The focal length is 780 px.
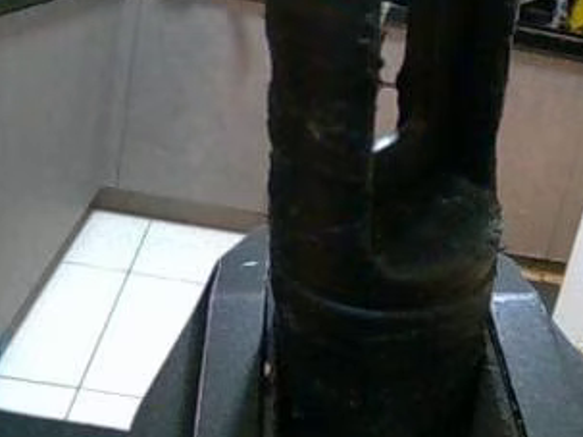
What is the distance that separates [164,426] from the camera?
71mm

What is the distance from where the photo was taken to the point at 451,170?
70 mm

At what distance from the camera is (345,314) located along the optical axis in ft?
0.223

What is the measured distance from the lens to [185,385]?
0.244 feet

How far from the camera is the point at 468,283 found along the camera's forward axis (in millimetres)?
70

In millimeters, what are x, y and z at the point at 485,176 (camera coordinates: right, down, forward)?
(18, -4, 71)

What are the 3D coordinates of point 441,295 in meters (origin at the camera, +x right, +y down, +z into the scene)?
(0.013, 0.007, 0.069)

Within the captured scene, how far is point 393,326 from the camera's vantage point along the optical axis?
0.069m

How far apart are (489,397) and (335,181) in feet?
0.095

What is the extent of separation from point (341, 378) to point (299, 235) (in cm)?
1.5

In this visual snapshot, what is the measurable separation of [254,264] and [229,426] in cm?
2.3

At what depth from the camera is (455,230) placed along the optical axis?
0.069 metres

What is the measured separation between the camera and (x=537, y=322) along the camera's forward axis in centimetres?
8.3

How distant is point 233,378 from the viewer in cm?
7.4

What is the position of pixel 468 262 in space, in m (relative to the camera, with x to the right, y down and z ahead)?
(0.015, 0.004, 0.069)
